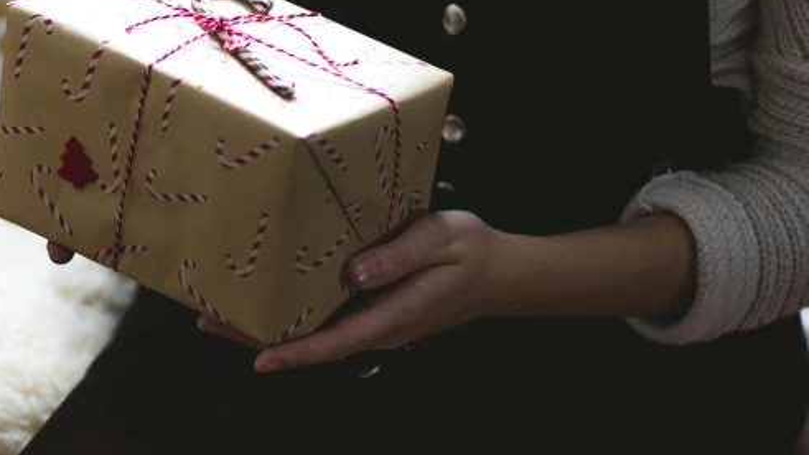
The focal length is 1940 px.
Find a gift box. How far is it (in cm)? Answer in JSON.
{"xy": [210, 140], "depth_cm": 113.7}
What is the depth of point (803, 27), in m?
1.31
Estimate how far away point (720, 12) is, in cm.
134.5
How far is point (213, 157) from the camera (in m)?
1.14
